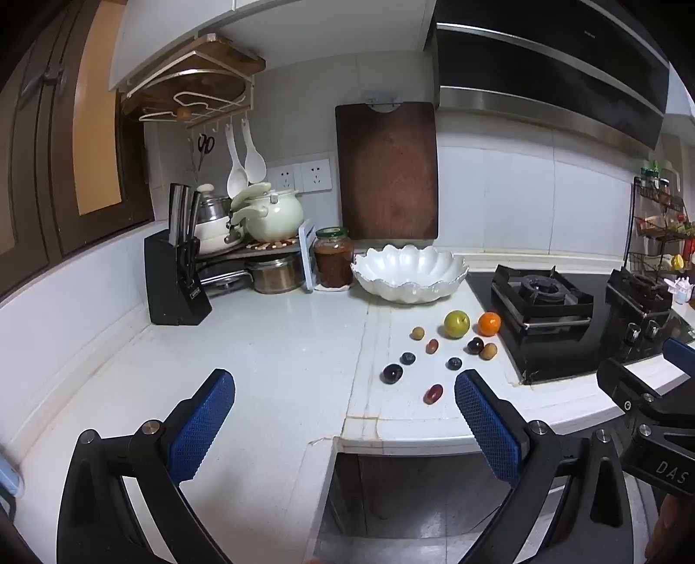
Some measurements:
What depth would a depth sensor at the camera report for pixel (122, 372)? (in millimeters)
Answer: 402 mm
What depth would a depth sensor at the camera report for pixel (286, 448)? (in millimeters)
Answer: 279 mm
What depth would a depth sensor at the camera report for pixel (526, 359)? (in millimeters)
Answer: 353 mm
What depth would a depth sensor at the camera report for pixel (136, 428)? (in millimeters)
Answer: 280 mm
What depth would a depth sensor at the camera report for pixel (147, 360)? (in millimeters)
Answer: 444 mm
